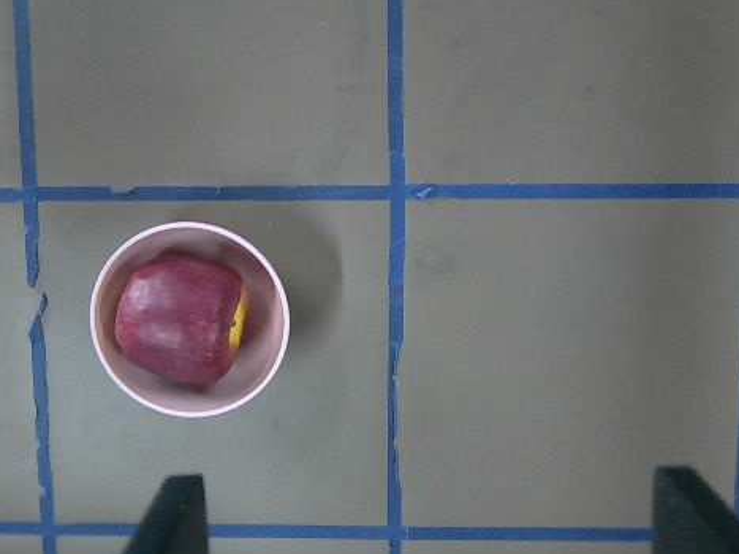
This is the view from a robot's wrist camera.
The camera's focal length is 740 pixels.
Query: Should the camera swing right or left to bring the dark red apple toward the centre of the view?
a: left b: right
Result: a
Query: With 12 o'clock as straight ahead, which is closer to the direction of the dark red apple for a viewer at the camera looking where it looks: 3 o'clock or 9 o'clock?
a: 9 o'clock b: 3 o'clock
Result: a
